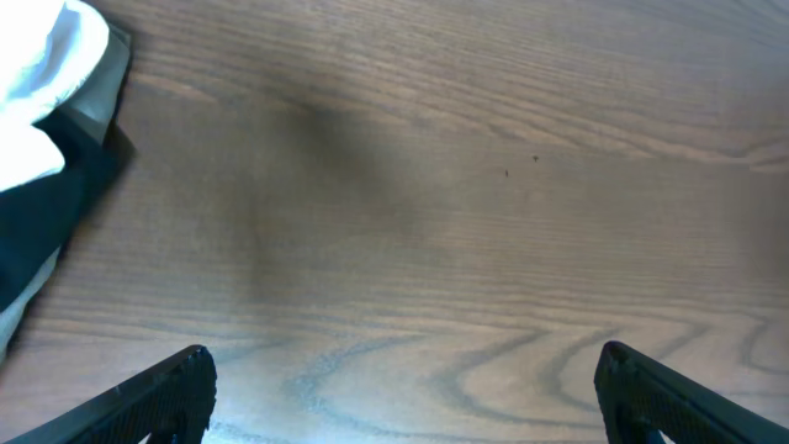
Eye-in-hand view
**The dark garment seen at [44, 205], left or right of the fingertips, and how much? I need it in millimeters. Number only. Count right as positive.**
-190

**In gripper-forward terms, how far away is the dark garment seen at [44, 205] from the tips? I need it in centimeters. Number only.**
12.5

